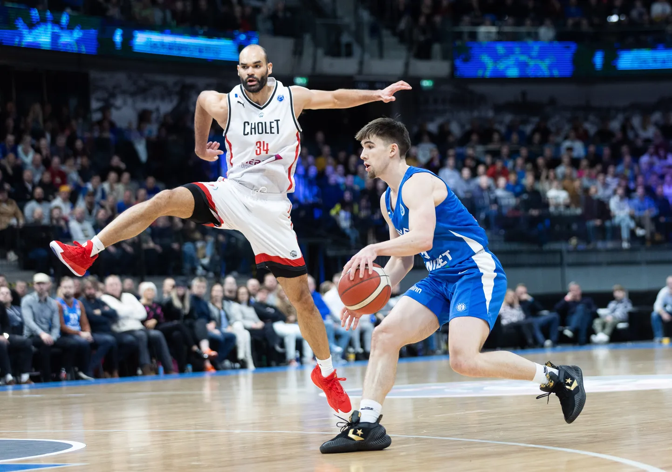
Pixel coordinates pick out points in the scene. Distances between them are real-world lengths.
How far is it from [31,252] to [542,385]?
10.2 metres

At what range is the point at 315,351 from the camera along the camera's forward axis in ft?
20.8

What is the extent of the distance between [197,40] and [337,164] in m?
4.17

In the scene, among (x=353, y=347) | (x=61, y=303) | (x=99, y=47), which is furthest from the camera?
(x=99, y=47)

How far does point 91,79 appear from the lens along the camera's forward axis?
2078 cm

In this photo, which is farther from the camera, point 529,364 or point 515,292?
point 515,292

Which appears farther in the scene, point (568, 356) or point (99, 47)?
point (99, 47)

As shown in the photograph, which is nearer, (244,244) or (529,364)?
(529,364)

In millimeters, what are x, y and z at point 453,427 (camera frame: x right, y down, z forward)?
(737, 1203, 5613)

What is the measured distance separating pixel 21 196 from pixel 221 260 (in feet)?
11.4

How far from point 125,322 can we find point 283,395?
4710mm

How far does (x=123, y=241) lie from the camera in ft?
46.5

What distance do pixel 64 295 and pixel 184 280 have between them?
2128 mm

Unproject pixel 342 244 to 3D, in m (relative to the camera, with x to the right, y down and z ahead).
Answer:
(0.12, 0.15, 16.89)

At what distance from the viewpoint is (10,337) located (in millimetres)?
11312

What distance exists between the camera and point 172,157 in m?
19.0

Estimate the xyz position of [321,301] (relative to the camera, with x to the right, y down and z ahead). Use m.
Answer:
(-0.23, 1.07, 14.58)

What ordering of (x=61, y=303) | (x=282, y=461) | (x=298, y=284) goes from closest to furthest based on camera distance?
(x=282, y=461), (x=298, y=284), (x=61, y=303)

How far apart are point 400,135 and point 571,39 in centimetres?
1873

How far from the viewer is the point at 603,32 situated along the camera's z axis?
22594 millimetres

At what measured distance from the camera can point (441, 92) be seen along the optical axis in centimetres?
2497

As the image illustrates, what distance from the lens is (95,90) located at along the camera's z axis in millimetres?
20859

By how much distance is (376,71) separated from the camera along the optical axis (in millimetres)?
21297
